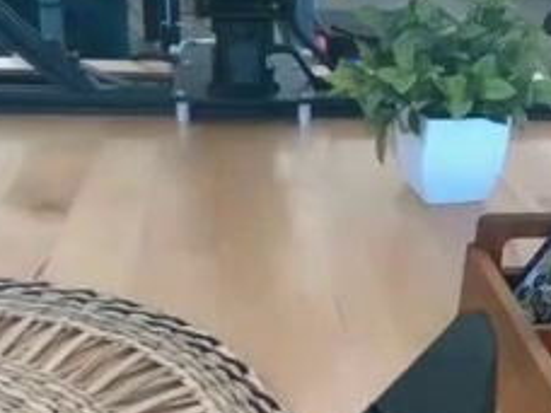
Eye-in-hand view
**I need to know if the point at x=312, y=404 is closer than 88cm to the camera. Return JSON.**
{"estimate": true}

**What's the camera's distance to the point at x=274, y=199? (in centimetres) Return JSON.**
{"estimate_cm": 57.1}

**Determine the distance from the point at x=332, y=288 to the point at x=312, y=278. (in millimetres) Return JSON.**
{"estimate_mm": 17}

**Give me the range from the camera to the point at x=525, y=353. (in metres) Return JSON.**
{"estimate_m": 0.321}

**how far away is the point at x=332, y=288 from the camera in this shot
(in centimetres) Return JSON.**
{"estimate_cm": 45.2}

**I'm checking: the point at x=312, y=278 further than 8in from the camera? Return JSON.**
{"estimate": true}

